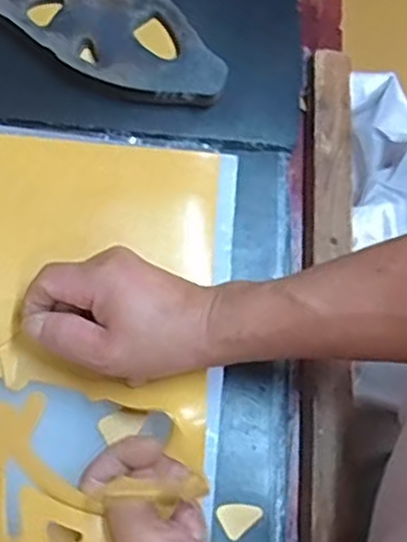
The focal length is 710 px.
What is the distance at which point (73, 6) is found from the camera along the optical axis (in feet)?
1.94

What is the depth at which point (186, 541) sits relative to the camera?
1.262ft

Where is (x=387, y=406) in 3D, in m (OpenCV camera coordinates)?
(0.136, 0.100, 0.552)

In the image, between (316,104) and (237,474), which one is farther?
(316,104)

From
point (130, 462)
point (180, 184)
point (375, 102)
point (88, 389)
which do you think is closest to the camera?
point (130, 462)

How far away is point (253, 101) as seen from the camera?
618mm

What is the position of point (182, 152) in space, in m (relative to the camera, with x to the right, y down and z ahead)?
(-0.017, -0.094, 0.556)

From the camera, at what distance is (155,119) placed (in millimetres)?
594

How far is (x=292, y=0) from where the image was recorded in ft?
2.18

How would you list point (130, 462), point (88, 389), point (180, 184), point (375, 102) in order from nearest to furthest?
point (130, 462) < point (88, 389) < point (180, 184) < point (375, 102)

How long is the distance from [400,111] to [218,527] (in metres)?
0.81

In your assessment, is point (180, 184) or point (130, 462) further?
point (180, 184)

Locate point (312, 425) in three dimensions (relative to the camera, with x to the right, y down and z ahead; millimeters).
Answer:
(78, 111, 529)

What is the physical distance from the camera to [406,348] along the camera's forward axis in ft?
1.34

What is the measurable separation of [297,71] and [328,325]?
0.30 m

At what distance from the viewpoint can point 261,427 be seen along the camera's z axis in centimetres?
53.8

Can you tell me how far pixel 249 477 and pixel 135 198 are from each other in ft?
0.72

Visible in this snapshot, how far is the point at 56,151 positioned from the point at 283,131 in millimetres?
198

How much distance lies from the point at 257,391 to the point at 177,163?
0.19 metres

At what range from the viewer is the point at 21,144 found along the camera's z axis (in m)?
0.54

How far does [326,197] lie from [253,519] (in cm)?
25.0

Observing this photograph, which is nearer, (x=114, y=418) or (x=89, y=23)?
(x=114, y=418)

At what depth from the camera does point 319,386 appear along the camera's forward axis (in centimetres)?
53.1
